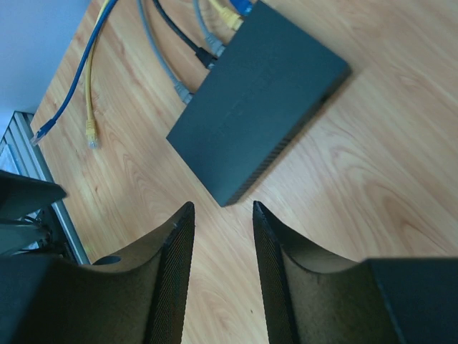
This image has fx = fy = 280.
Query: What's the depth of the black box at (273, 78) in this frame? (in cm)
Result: 22.7 cm.
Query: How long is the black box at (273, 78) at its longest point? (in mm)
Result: 155 mm.
